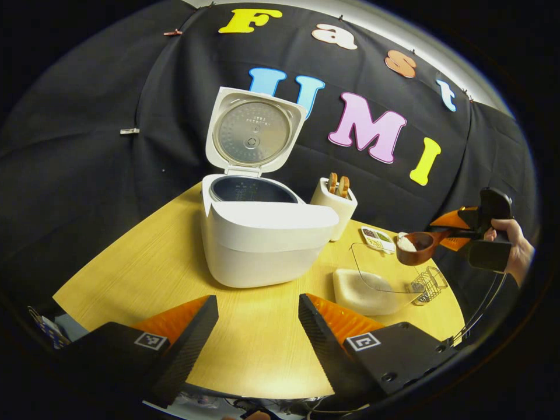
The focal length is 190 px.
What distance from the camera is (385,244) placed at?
64.2cm

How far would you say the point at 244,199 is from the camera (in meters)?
0.518

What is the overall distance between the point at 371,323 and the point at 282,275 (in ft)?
0.843

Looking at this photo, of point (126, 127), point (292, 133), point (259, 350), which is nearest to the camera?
point (259, 350)

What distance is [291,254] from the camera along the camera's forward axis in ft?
0.967

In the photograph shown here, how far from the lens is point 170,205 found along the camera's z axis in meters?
0.521

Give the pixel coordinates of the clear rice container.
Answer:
[377, 286]

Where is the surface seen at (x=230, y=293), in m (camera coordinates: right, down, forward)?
(-0.090, 0.179, 0.309)

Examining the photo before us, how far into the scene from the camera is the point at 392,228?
906mm

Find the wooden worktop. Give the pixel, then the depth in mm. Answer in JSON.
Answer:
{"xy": [156, 274], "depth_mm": 280}

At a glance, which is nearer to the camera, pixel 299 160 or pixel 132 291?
pixel 132 291

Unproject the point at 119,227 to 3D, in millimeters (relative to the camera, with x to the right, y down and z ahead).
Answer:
(-763, 90, 650)

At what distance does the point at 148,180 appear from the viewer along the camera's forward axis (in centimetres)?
71.1

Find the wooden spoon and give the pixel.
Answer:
[417, 245]

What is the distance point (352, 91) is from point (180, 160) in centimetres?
85.7

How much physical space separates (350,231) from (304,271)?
16.25 inches

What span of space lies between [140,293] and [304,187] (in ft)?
2.448

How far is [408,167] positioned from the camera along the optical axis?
0.757 m

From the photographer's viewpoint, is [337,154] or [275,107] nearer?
[275,107]

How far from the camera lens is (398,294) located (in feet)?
1.310
